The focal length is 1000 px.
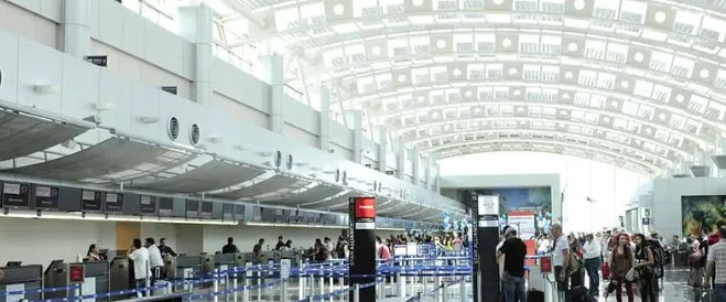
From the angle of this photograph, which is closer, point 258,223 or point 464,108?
point 258,223

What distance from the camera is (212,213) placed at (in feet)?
96.8

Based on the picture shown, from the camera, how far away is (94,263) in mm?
22959

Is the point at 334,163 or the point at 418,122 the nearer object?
the point at 334,163

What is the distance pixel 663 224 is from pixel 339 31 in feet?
74.3

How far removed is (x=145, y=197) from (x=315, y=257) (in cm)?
1007

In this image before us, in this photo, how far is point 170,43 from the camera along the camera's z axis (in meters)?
27.2

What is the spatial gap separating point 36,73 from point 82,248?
25.1ft

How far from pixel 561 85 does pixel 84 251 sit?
3246cm

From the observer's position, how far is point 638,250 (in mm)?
19394

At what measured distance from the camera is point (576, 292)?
1682 cm

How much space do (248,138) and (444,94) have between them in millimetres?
28574

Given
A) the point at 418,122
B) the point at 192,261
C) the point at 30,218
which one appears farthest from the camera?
the point at 418,122

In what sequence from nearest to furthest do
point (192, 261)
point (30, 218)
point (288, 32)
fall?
point (30, 218)
point (192, 261)
point (288, 32)

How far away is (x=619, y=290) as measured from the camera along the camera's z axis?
18.2 meters

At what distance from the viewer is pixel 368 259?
60.7 feet

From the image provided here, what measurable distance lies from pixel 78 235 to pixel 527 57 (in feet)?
86.2

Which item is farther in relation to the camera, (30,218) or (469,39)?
(469,39)

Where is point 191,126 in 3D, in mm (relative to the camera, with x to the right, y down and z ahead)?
(-4477, -650, 26643)

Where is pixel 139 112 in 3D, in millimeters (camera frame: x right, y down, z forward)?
(-5053, -864, 23190)

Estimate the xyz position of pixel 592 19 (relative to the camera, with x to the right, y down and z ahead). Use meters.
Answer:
(8.24, -4.74, 35.61)

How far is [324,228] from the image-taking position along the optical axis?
5128 cm

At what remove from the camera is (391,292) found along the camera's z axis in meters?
26.7
